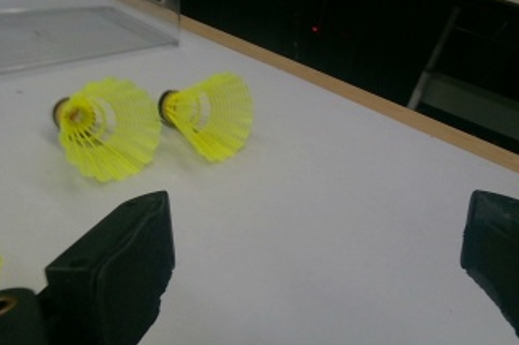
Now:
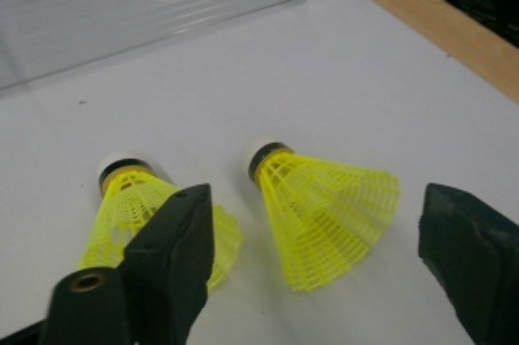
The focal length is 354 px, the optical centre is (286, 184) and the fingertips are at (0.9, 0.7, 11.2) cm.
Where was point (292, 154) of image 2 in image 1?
[179, 92]
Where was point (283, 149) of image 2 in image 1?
[177, 94]
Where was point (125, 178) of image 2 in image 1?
[71, 109]
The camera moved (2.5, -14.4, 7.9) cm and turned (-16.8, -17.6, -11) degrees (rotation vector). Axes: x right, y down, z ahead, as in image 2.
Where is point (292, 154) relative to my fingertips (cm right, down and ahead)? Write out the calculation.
In image 1: (179, 92)
Lens distortion: small
With the camera's turn undone = (179, 92) rotated by (16.8, 17.6, 11) degrees = (316, -36)
Disparity in y = -36 − 154 = -190 px
Pixels from centre = -36 − 184 = -220 px
Depth = (focal length × move down − pixels from centre × move ahead) ÷ disparity = (354 × (-14.4) − (-220) × 7.9) ÷ (-190) = (-5097.6 − (-1738)) ÷ (-190) = -3359.6 ÷ (-190) = 17.7 cm
Right of the camera = (x − centre x) × depth ÷ focal length = (292 − 286) × 17.7 ÷ 354 = 0.3 cm
Down from the camera = (y − centre y) × depth ÷ focal length = (154 − 184) × 17.7 ÷ 354 = -1.5 cm
From the fingertips = (right, down, depth) − fingertips = (0.3, -1.5, 17.7) − (0.9, 0.7, 11.2) = (-0.6, -2.2, 6.5) cm
Between the fingers? no
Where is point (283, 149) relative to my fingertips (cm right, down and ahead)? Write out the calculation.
In image 1: (177, 94)
Lens distortion: small
With the camera's turn undone = (177, 94) rotated by (16.8, 17.6, 11) degrees = (314, -34)
Disparity in y = -34 − 149 = -183 px
Pixels from centre = -34 − 184 = -218 px
Depth = (focal length × move down − pixels from centre × move ahead) ÷ disparity = (354 × (-14.4) − (-218) × 7.9) ÷ (-183) = (-5097.6 − (-1722.2)) ÷ (-183) = -3375.4 ÷ (-183) = 18.4 cm
Right of the camera = (x − centre x) × depth ÷ focal length = (283 − 286) × 18.4 ÷ 354 = -0.2 cm
Down from the camera = (y − centre y) × depth ÷ focal length = (149 − 184) × 18.4 ÷ 354 = -1.8 cm
From the fingertips = (right, down, depth) − fingertips = (-0.2, -1.8, 18.4) − (0.9, 0.7, 11.2) = (-1.1, -2.5, 7.2) cm
Between the fingers? no
